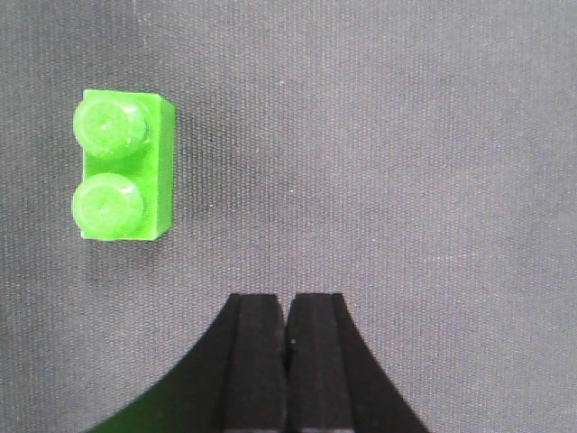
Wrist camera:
Need depth of pixel column 572, row 264 from the camera. A rough figure will do.
Along the camera's viewing axis, pixel column 572, row 264 is 23 centimetres out.

Distance of pixel column 504, row 411 from the lens? A rough figure will do.
The camera sees pixel column 504, row 411 at a depth of 24 centimetres.

Pixel column 549, row 345 — depth? A rough figure will do.
Measured from the camera, pixel column 549, row 345 is 23 centimetres away.

